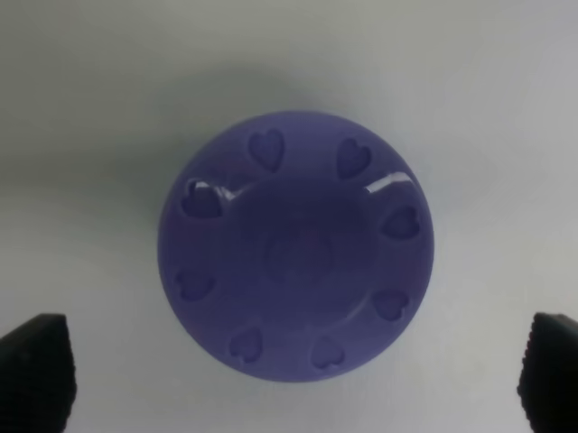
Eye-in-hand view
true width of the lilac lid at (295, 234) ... 8 cm
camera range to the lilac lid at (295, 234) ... 15 cm
